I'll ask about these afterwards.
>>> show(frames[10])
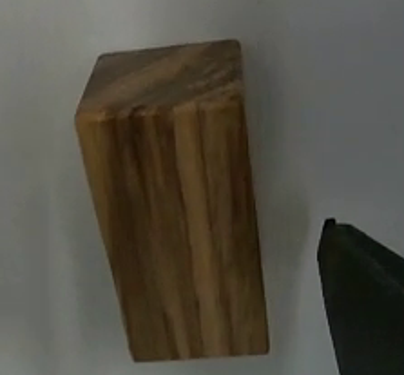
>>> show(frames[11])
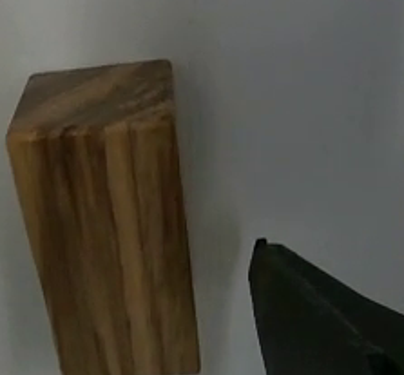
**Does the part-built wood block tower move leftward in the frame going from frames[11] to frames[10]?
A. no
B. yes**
A.

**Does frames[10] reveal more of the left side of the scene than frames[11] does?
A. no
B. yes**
B.

